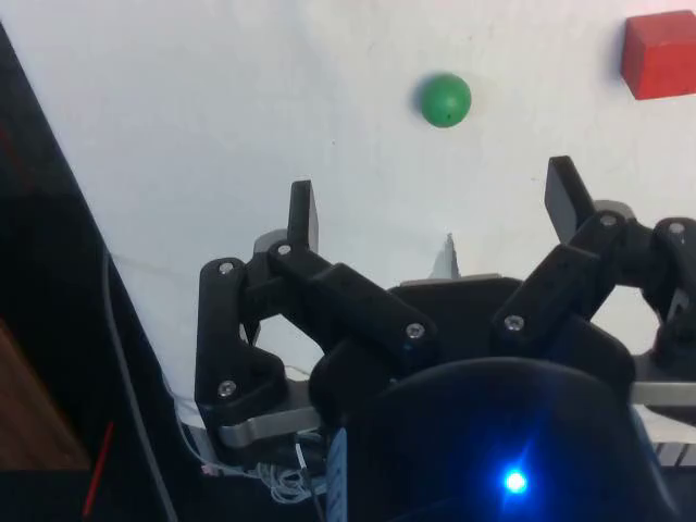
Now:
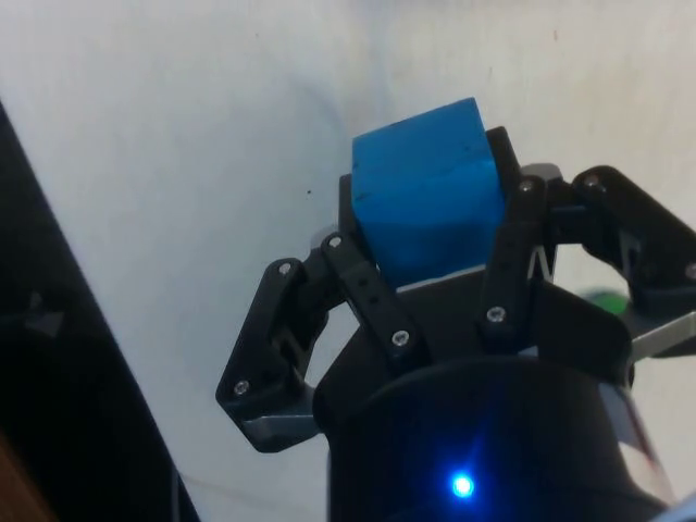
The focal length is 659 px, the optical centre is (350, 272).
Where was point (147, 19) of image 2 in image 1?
out of view
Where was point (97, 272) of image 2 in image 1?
[30, 57]
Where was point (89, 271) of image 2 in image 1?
[24, 56]
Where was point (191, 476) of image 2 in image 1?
[122, 256]
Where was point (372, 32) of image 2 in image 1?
out of view
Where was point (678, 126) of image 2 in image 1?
out of view
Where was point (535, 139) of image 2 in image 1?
out of view
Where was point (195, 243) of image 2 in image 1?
[114, 27]
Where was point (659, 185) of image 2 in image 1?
out of view
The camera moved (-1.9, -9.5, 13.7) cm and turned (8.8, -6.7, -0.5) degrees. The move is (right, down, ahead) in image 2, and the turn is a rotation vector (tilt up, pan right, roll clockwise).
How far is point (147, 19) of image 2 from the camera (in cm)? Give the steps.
In image 1: out of view, so can't triangulate
Estimated depth ≈ 36.9 cm
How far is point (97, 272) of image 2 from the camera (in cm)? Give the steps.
In image 1: (30, 57)
Lens distortion: small
With the camera's turn undone = (30, 57) rotated by (-8.8, 6.7, 0.5) degrees = (131, 170)
Shift in y = 170 - 272 = -102 px
Pixels from centre = 170 - 272 = -102 px
Depth = (focal length × move down - pixels from centre × move ahead) / shift = (659 × (-9.5) - (-102) × 13.7) / (-102) = (-6260.5 - (-1397.4)) / (-102) = -4863.1 / (-102) = 47.7 cm
